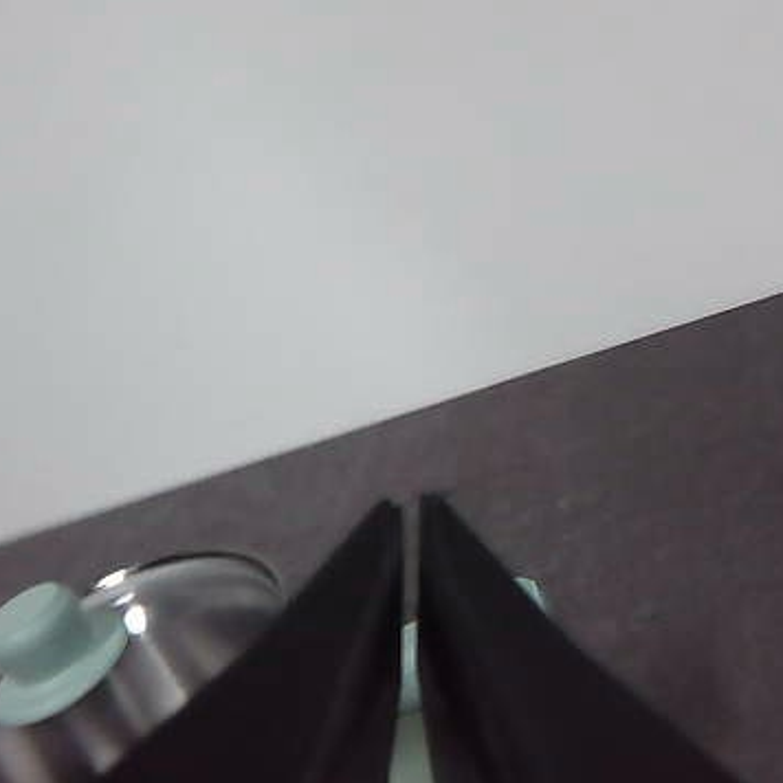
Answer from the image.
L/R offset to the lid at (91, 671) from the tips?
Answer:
Something like 10.6 centimeters to the left.
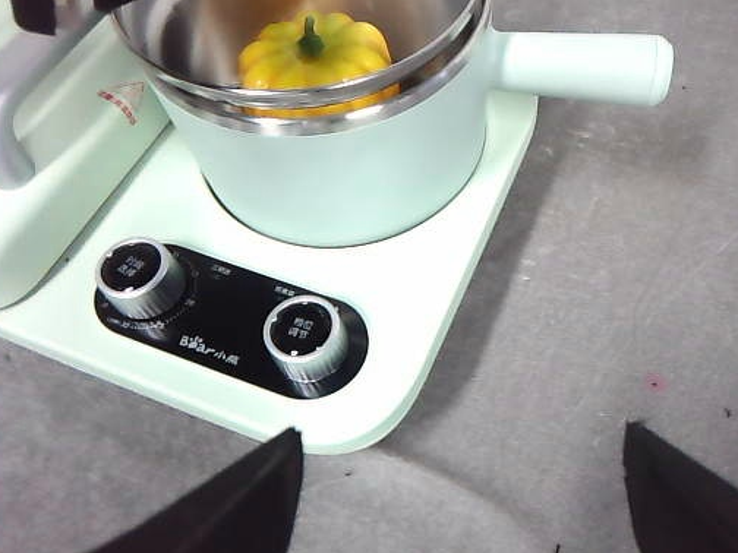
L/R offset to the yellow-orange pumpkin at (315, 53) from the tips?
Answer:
Something like 7.0 centimeters to the left.
